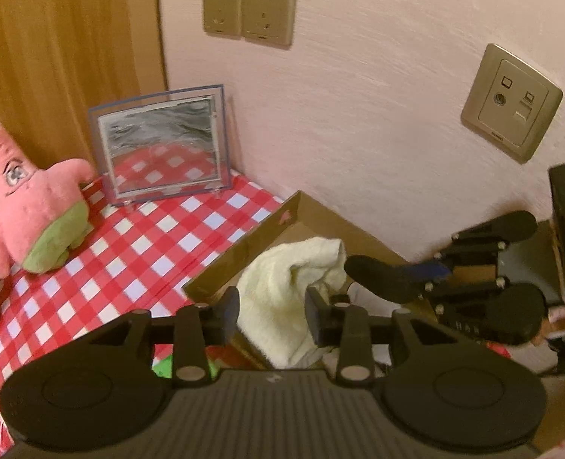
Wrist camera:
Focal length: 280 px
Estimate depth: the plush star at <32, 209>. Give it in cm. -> ~27.4 centimeters
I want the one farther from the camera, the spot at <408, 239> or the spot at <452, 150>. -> the spot at <408, 239>
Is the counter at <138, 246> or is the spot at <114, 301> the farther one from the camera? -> the counter at <138, 246>
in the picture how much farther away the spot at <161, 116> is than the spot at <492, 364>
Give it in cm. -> ~32.8 centimeters
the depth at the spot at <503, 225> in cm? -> ~19.3 centimeters
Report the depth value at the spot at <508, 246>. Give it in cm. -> ~17.5 centimeters
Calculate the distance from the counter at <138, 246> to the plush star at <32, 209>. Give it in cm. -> ~18.1 centimeters
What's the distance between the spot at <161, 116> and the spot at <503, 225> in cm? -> ~45.8 centimeters
